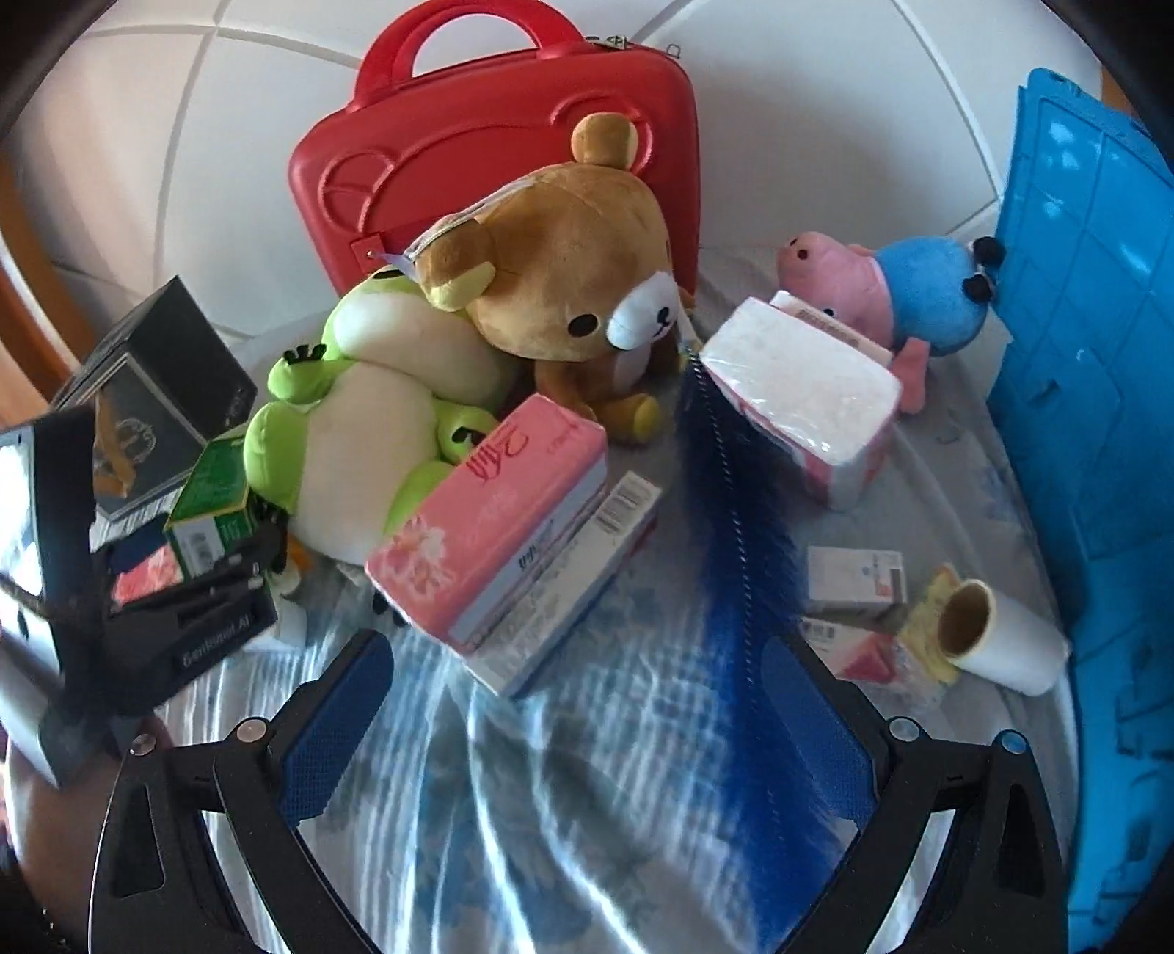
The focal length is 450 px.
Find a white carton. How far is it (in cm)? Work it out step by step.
Position in the image: (573, 588)
Opposite edges: (483, 684), (656, 485)
Size in pixels = sqrt((656 - 483)^2 + (684 - 485)^2) = 264 px
Actual size ≈ 12.4 cm
Distance from the camera = focal length * actual size / size in pixels = 450 * 12.4 / 264 = 21.1 cm
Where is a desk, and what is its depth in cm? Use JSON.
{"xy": [588, 845], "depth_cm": 16.4}
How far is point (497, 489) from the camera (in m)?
0.169
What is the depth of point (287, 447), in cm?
19.8
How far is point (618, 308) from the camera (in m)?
0.201
